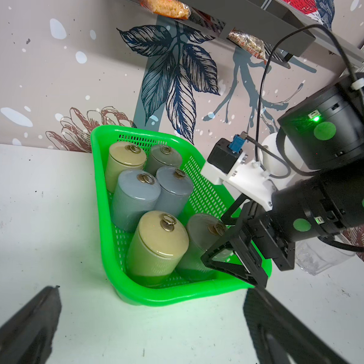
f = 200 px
Lateral shift needed to align the end effector with the green basket seen at [99, 195] in millimetres? Answer: left by 79 mm
Which side of the fingers is the grey tea canister seen at [200, 236] on, and how far over in millimetres? Answer: right by 72 mm
The green basket seen at [99, 195] — how far ahead of the fingertips along the approach axis in millimetres? Answer: 196 mm
